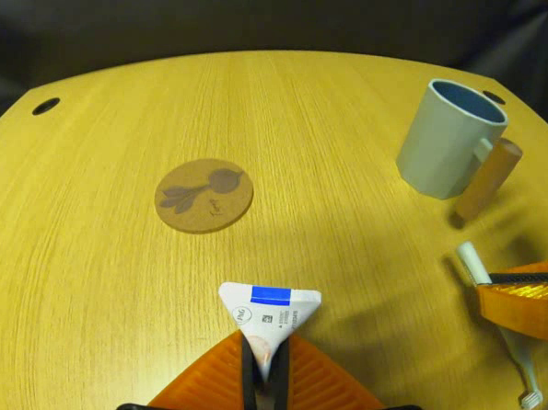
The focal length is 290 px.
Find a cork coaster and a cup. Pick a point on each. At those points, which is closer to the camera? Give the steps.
Cork coaster: at (204, 195), depth: about 21.3 cm
Cup: at (447, 139), depth: about 17.3 cm
Comparison: 17.3 < 21.3
Answer: cup
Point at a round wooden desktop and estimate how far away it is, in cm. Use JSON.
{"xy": [70, 268], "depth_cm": 17.4}
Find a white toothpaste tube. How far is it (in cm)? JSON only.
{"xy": [268, 311], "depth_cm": 13.0}
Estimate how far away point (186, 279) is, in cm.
17.4
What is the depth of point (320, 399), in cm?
8.4
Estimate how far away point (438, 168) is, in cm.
19.7
